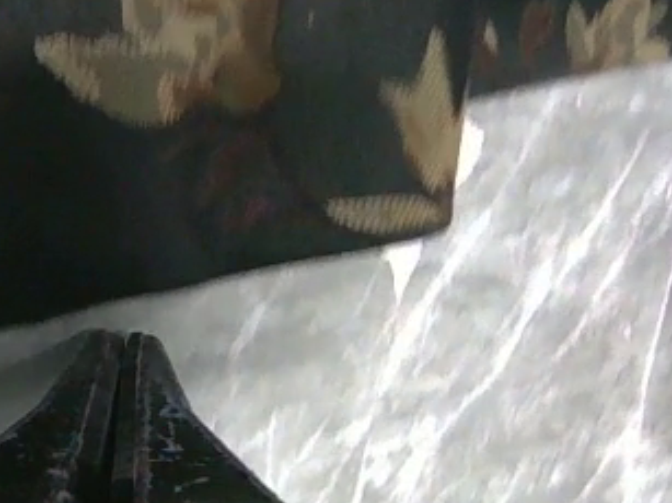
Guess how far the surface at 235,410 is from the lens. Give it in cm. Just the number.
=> 16.9
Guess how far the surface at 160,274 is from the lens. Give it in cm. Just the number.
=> 10.4
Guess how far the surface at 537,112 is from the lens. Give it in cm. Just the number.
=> 18.5
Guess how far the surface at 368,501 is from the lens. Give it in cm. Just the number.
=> 20.0
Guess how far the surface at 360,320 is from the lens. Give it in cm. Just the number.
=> 17.9
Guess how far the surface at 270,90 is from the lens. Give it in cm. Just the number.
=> 10.4
